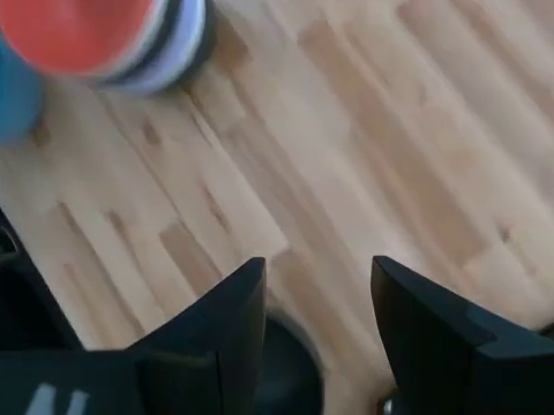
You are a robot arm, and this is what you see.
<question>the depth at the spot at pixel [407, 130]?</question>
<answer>37.2 cm.</answer>
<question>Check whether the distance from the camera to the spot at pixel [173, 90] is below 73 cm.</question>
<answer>Yes.</answer>
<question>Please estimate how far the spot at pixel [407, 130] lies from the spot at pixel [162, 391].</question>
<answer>37.5 cm.</answer>
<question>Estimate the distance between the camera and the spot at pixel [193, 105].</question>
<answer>43.7 cm.</answer>
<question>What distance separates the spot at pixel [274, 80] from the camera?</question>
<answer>40.8 cm.</answer>
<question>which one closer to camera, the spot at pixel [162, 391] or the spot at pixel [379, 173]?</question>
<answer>The spot at pixel [162, 391].</answer>
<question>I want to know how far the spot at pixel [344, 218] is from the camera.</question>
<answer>39.5 cm.</answer>
